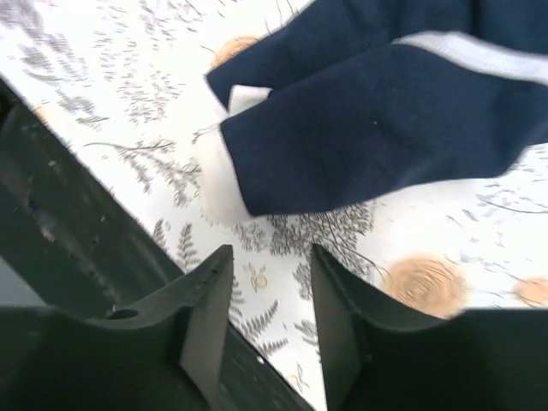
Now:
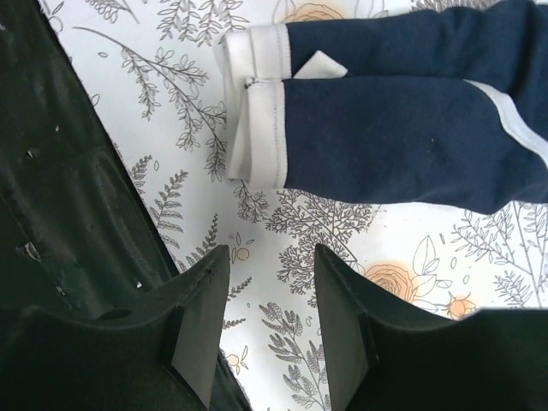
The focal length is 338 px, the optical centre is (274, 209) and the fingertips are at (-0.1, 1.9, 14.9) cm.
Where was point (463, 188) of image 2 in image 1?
[443, 161]
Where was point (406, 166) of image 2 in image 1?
[362, 159]
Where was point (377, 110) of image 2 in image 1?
[310, 114]
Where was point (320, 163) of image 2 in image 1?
[277, 184]
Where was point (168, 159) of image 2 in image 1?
[173, 218]
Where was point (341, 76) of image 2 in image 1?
[266, 98]
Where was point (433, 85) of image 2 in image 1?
[355, 64]
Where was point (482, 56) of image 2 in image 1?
[408, 3]
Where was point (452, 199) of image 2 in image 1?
[435, 176]
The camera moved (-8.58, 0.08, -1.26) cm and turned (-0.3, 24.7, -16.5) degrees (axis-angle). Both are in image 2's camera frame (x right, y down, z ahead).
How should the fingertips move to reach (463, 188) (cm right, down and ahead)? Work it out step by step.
In image 1: (443, 161)
Lens distortion: small
With the camera's turn undone = (443, 161) rotated by (0.3, -24.7, 16.5) degrees = (293, 189)
Disparity in x = 293 - 463 = -170 px
Pixels from centre = 293 - 274 = 19 px
Depth = (focal length · move right - pixels from centre · move ahead) / disparity = (338 · (-8.58) - 19 · (-1.26)) / (-170) = (-2900.04 - (-23.94)) / (-170) = -2876.1 / (-170) = 16.9 cm
Right of the camera ≈ 9.6 cm
Down from the camera ≈ -1.0 cm
Offset = (right, down, depth) - fingertips = (9.6, -1.0, 16.9) - (-0.1, 1.9, 14.9) = (9.7, -2.9, 2.0) cm
Between the fingers? no
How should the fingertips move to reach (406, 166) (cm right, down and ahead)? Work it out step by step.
In image 1: (362, 159)
Lens distortion: small
With the camera's turn undone = (362, 159) rotated by (0.3, -24.7, 16.5) degrees = (226, 164)
Disparity in x = 226 - 406 = -180 px
Pixels from centre = 226 - 274 = -48 px
Depth = (focal length · move right - pixels from centre · move ahead) / disparity = (338 · (-8.58) - (-48) · (-1.26)) / (-180) = (-2900.04 - 60.48) / (-180) = -2960.52 / (-180) = 16.4 cm
Right of the camera = (x - centre x) · depth / focal length = (406 - 274) · 16.4 / 338 = 6.4 cm
Down from the camera = (y - centre y) · depth / focal length = (166 - 209) · 16.4 / 338 = -2.1 cm
Offset = (right, down, depth) - fingertips = (6.4, -2.1, 16.4) - (-0.1, 1.9, 14.9) = (6.5, -4.0, 1.5) cm
Between the fingers? no
